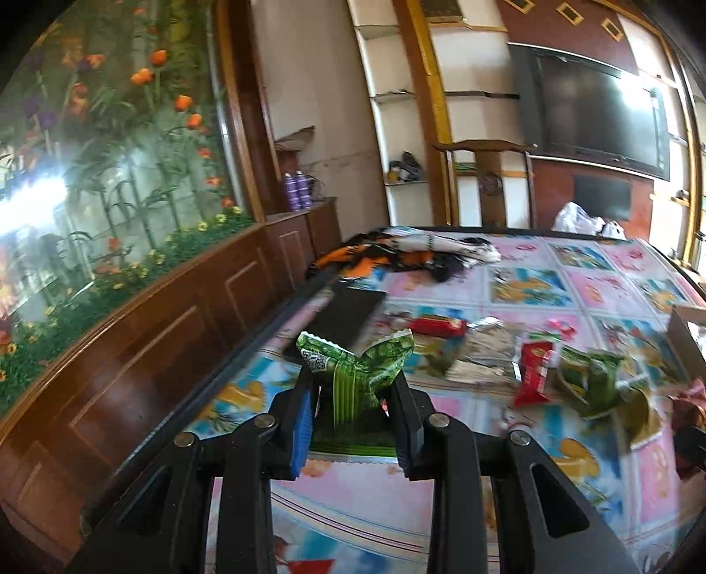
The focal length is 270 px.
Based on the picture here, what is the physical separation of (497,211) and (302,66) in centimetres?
153.2

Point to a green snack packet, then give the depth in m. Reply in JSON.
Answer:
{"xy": [358, 375], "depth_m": 0.098}

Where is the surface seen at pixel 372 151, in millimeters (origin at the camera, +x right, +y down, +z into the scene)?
(129, -893, 1494)

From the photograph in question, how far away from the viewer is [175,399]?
80.5cm

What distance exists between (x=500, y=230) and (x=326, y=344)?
63.1 cm

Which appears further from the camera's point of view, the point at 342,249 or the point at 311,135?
the point at 311,135

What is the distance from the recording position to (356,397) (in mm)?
96

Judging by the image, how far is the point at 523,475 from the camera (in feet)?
0.16

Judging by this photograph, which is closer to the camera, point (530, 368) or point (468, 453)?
point (468, 453)

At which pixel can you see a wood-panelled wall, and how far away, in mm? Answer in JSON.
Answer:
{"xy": [133, 345], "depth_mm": 660}

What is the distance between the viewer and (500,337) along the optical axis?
238 mm

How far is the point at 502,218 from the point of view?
97.6cm

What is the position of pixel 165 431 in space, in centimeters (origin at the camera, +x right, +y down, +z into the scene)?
(-19.1, 13.7, 20.5)

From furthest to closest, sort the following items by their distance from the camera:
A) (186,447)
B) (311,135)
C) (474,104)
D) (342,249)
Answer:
1. (311,135)
2. (474,104)
3. (342,249)
4. (186,447)

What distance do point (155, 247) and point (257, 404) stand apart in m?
0.90

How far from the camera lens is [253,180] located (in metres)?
1.22

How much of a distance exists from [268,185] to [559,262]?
1508 mm

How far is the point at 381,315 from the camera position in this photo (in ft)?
1.16

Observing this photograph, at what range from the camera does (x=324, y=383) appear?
0.338 ft
